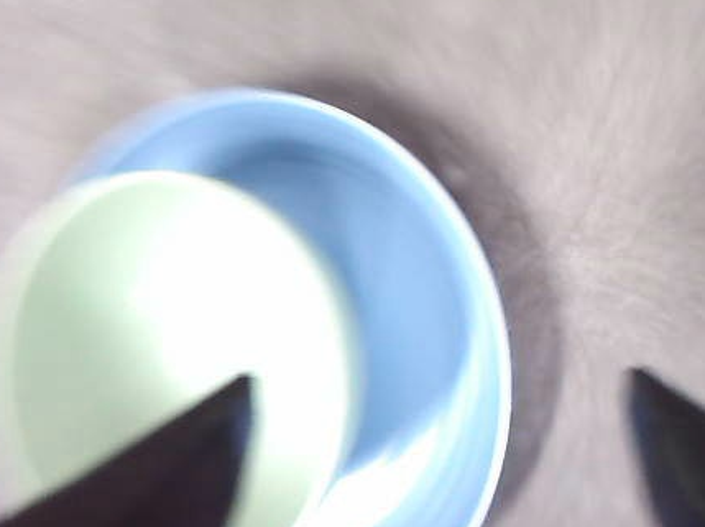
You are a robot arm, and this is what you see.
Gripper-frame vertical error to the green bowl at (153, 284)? down by 55 mm
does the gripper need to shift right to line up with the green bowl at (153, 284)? no
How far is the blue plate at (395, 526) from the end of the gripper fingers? 165 mm
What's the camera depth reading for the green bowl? 284 mm
